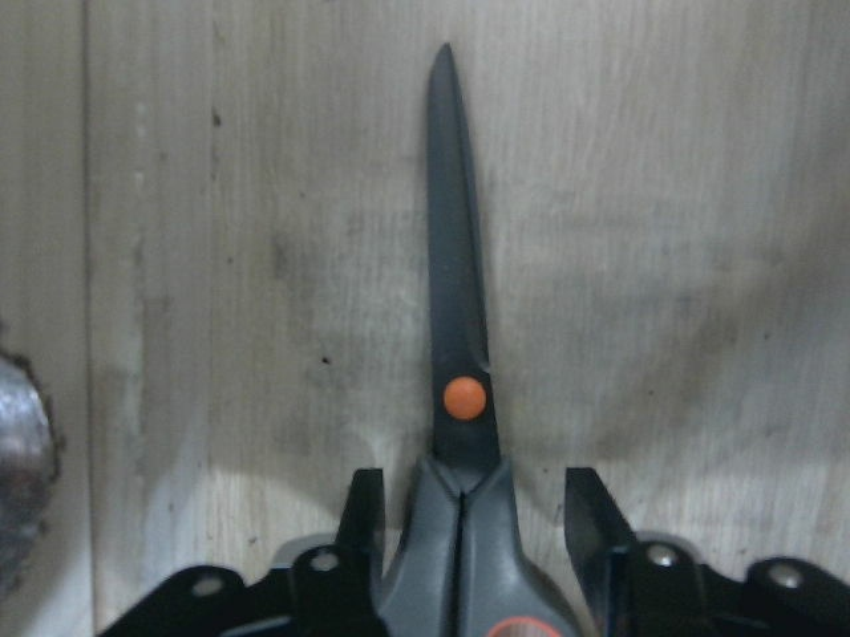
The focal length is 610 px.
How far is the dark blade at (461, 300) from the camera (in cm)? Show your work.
True span ≈ 9.5 cm
Edge pixels: (452, 54), (468, 488)
Apparent span = √((468 − 452)² + (488 − 54)²) = 434 px
Distance from the camera = focal length × true span / apparent span = 610 × 9.5 / 434 = 13.4 cm
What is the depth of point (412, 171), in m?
0.14
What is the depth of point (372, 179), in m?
0.14
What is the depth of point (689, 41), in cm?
13.8
